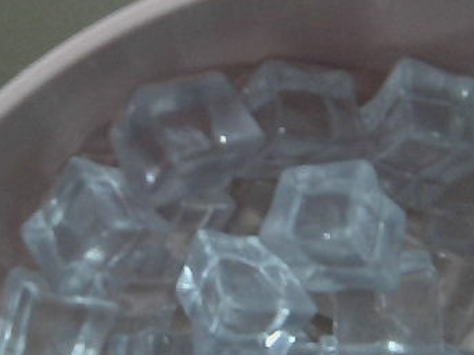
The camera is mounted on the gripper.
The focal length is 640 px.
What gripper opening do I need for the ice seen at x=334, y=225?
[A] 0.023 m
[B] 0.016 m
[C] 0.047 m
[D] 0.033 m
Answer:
D
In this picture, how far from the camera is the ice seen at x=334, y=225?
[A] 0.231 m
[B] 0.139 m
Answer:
B
